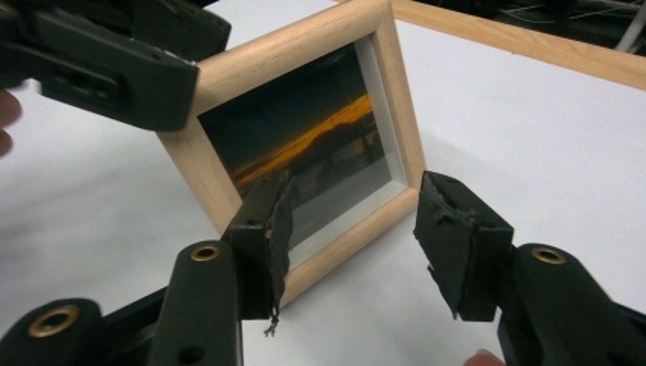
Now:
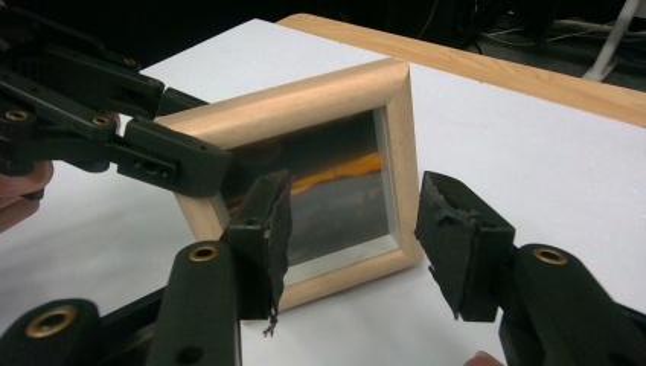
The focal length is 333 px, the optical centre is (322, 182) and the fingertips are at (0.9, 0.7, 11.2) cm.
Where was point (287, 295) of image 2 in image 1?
[290, 283]
